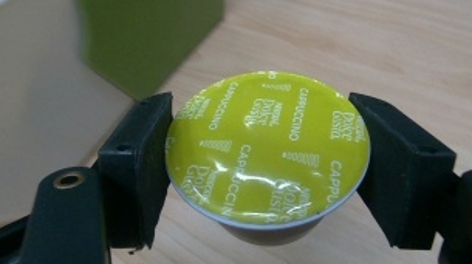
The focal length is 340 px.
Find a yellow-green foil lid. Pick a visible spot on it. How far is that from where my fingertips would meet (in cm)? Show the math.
Where the fingertips would meet: at (252, 124), depth ~ 11.2 cm
Yellow-green foil lid: at (268, 139), depth ~ 7.6 cm
Forward = object depth - fingertip depth = 7.6 - 11.2 = -3.6 cm
Right of the fingertips ~ 0.1 cm
Down from the fingertips ~ 0.1 cm
Distance = sqrt(forward**2 + right**2 + down**2) = sqrt((-3.6)**2 + 0.1**2 + 0.1**2) = 3.6 cm
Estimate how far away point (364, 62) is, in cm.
26.2
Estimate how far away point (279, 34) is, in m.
0.287
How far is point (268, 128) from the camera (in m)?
0.078
